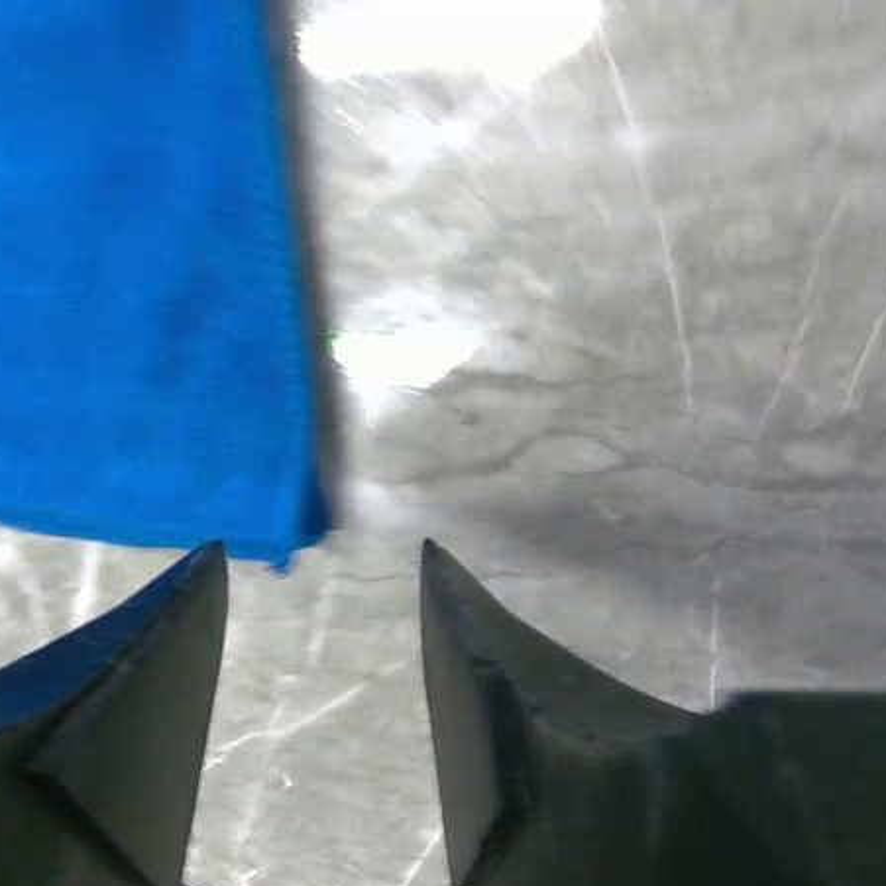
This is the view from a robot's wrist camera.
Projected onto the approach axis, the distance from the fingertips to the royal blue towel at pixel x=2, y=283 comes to eight centimetres.
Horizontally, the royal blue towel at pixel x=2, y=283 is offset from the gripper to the left.
